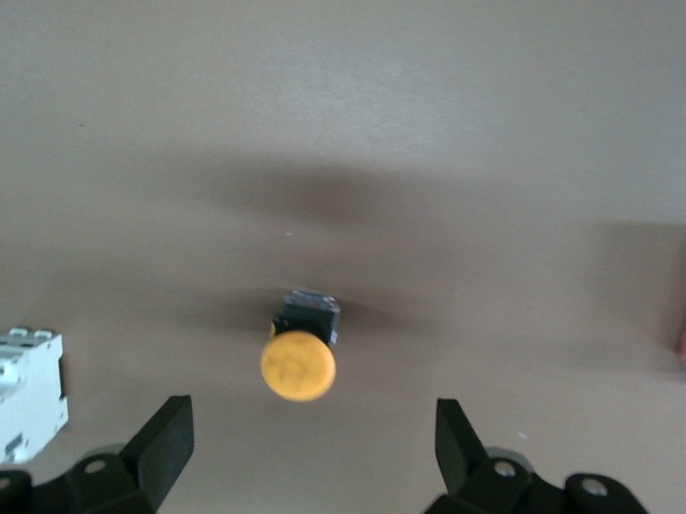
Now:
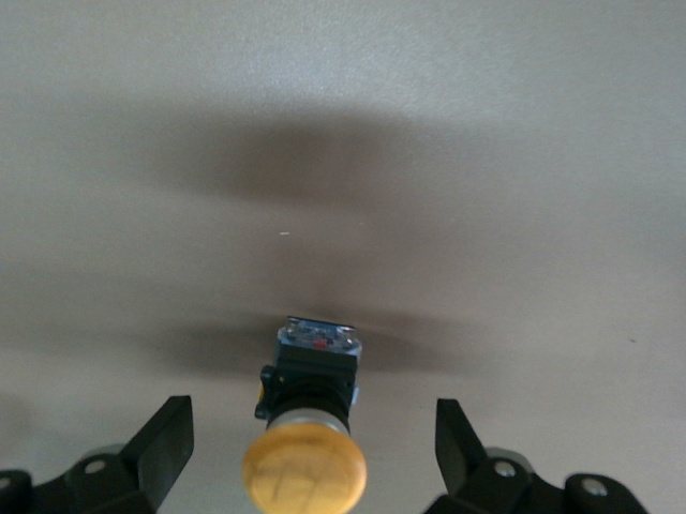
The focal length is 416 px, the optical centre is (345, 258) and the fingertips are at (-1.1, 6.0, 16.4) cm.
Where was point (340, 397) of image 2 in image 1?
[323, 333]
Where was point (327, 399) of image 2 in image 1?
[314, 331]
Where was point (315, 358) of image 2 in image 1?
[308, 311]
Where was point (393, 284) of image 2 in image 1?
[363, 268]
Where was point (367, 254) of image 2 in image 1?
[345, 249]
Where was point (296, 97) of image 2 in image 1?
[296, 149]
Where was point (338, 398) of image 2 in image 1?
[321, 333]
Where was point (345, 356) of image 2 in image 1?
[329, 311]
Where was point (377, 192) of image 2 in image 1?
[354, 210]
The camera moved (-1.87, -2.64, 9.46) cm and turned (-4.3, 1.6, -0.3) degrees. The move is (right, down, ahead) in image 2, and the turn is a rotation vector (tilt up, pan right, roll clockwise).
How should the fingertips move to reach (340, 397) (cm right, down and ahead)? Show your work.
Match in image 1: (323, 333)
Lens distortion: small
Without the rotation = (323, 333) rotated by (4.3, -1.6, 0.3) degrees = (311, 301)
Parallax in y = 301 − 397 = -96 px
Pixels from centre = 301 − 258 = 43 px
Depth = (focal length × move down − pixels from centre × move ahead) ÷ parallax = (416 × (-2.64) − 43 × 9.46) ÷ (-96) = (-1098.24 − 406.78) ÷ (-96) = -1505.02 ÷ (-96) = 15.7 cm
Right of the camera = (x − centre x) × depth ÷ focal length = (340 − 345) × 15.7 ÷ 416 = -0.2 cm
Down from the camera = (y − centre y) × depth ÷ focal length = (397 − 258) × 15.7 ÷ 416 = 5.2 cm
From the fingertips = (right, down, depth) − fingertips = (-0.2, 5.2, 15.7) − (-1.1, 6.0, 16.4) = (0.9, -0.8, -0.7) cm
Is that point where the fingertips would close? yes
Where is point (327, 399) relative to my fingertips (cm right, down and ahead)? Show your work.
Match in image 1: (314, 331)
Lens distortion: small
Without the rotation = (314, 331) rotated by (4.3, -1.6, 0.3) degrees = (302, 299)
Parallax in y = 299 − 399 = -100 px
Pixels from centre = 299 − 258 = 41 px
Depth = (focal length × move down − pixels from centre × move ahead) ÷ parallax = (416 × (-2.64) − 41 × 9.46) ÷ (-100) = (-1098.24 − 387.86) ÷ (-100) = -1486.1 ÷ (-100) = 14.9 cm
Right of the camera = (x − centre x) × depth ÷ focal length = (327 − 345) × 14.9 ÷ 416 = -0.6 cm
Down from the camera = (y − centre y) × depth ÷ focal length = (399 − 258) × 14.9 ÷ 416 = 5.1 cm
From the fingertips = (right, down, depth) − fingertips = (-0.6, 5.1, 14.9) − (-1.1, 6.0, 16.4) = (0.5, -0.9, -1.5) cm
Is that point where the fingertips would close? maybe
